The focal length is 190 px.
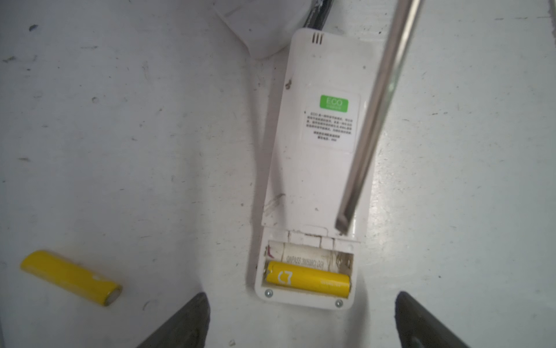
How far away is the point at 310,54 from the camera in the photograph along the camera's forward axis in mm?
106

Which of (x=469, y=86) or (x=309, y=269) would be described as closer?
(x=309, y=269)

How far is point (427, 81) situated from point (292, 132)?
9.7 cm

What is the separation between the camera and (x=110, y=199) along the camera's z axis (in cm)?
10.8

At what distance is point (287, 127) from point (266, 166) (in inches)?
1.01

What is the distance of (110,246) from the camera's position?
10.7 cm

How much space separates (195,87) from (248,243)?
0.092 meters

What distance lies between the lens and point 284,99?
0.340 ft

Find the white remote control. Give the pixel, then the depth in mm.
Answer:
[313,180], 101 mm

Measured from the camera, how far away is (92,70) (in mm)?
112

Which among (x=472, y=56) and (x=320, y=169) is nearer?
(x=320, y=169)

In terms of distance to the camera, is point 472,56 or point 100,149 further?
point 472,56

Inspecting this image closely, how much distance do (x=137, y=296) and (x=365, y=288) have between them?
0.420ft

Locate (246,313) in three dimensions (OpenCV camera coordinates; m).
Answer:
(-0.029, 0.066, 0.110)

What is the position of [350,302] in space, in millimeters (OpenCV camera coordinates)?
(27, 55, 101)

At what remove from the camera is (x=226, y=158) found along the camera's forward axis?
0.114 metres

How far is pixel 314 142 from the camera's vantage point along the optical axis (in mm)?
103

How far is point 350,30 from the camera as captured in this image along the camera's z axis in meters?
0.125
